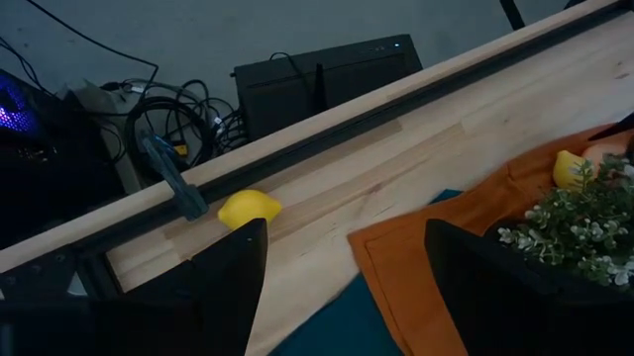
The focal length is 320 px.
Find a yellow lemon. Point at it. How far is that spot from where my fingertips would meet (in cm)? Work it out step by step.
Where the fingertips would meet: at (349, 237), depth ≈ 11.0 cm
Yellow lemon: at (250, 206), depth ≈ 31.2 cm
Ahead = object depth - fingertip depth = 31.2 - 11.0 = 20.2 cm
Right of the fingertips ≈ -7.7 cm
Down from the fingertips ≈ 0.5 cm
Straight-line distance = √(ahead² + right² + down²) = √(20.2² + (-7.7)² + 0.5²) = 21.6 cm
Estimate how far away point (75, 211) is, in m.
0.822
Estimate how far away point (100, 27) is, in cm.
112.2
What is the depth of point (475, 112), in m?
0.415
